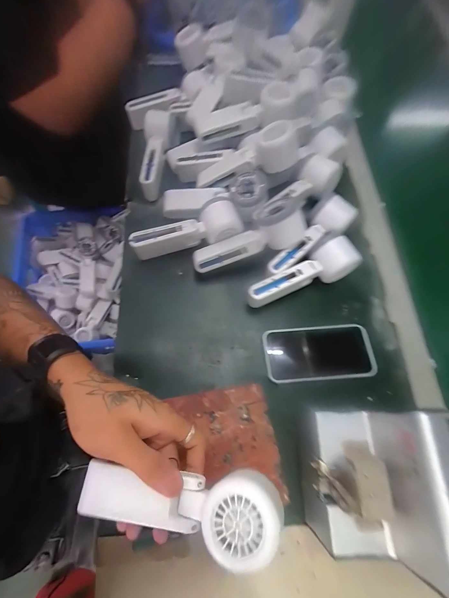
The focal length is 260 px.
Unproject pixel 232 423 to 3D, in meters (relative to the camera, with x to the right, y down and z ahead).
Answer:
(0.009, 0.147, 0.289)

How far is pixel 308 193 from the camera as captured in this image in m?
0.44

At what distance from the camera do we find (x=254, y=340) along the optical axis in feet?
1.20

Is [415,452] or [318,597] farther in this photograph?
[318,597]

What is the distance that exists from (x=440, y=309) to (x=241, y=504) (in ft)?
2.98

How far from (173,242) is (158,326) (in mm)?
130

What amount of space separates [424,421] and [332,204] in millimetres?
305

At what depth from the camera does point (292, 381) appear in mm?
342

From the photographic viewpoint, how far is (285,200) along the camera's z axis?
38.8cm

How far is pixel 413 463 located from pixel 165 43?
76.5 cm

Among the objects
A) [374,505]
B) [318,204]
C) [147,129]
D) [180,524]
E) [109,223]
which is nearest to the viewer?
[180,524]

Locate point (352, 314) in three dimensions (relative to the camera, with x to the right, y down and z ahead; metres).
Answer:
(0.190, 0.027, 0.393)

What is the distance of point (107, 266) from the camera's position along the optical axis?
2.472ft

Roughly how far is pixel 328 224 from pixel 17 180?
0.77 meters

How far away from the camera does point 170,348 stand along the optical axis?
0.36 metres

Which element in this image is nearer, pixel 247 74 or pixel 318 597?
pixel 318 597

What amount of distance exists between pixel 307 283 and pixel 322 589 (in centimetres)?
37.0

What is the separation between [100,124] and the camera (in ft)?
1.77

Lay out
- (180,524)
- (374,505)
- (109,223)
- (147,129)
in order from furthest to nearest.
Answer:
1. (109,223)
2. (147,129)
3. (374,505)
4. (180,524)

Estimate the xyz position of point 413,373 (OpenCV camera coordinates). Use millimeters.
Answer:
(279, 113, 386)

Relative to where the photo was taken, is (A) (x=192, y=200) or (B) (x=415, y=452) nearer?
(B) (x=415, y=452)

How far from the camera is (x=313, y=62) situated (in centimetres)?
49.1

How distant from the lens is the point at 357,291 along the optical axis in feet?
1.33
